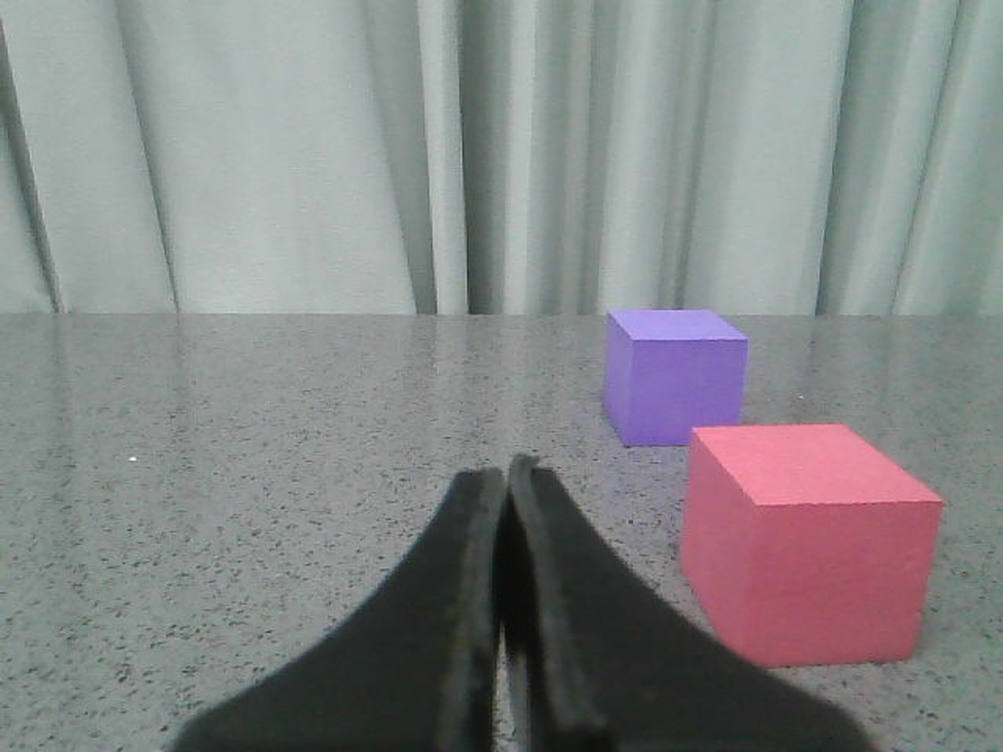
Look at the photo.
The pink-red cube at <807, 541> less wide than 3.6 cm? Return a boolean.
False

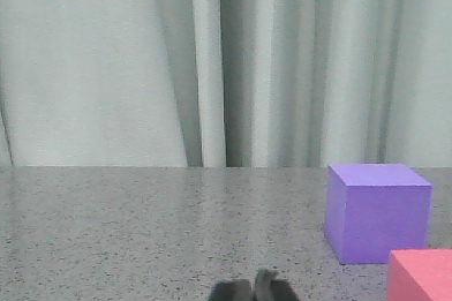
The purple cube less wide than 4 cm? Return a boolean.
False

